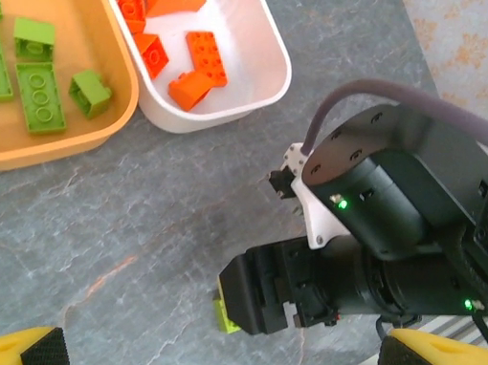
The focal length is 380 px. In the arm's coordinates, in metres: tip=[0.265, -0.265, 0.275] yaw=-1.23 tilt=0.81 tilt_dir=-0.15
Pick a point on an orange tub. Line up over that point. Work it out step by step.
Orange tub: pixel (122, 111)
Spot straight below the gripper: (94, 314)
Offset right in the picture ~ 0.008 m
Offset up in the picture ~ 0.171 m
Picture right, in the arm's axes = (cos(yaw), sin(yaw)) = (cos(-1.23), sin(-1.23)) = (0.334, -0.942)
Picture up, in the arm's axes = (-sin(yaw), cos(yaw)) = (0.942, 0.334)
Move = offset right * picture right + offset up * picture up = 0.008 * (0.334, -0.942) + 0.171 * (0.942, 0.334) = (0.164, 0.050) m
New position = tip + move = (0.265, -0.265) + (0.164, 0.050) = (0.429, -0.215) m
Length of the move = sqrt(0.164**2 + 0.050**2) = 0.171 m
Lined up already (within 0.02 m)? 0.171 >= 0.02, so no
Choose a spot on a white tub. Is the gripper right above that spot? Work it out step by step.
White tub: pixel (266, 68)
Spot straight below the gripper: (94, 314)
Offset right in the picture ~ 0.159 m
Offset up in the picture ~ 0.256 m
Picture right, in the arm's axes = (cos(yaw), sin(yaw)) = (cos(-1.23), sin(-1.23)) = (0.334, -0.942)
Picture up, in the arm's axes = (-sin(yaw), cos(yaw)) = (0.942, 0.334)
Move = offset right * picture right + offset up * picture up = 0.159 * (0.334, -0.942) + 0.256 * (0.942, 0.334) = (0.294, -0.064) m
New position = tip + move = (0.265, -0.265) + (0.294, -0.064) = (0.559, -0.329) m
Length of the move = sqrt(0.294**2 + (-0.064)**2) = 0.301 m
Lined up (within 0.02 m)? 0.301 >= 0.02, so no
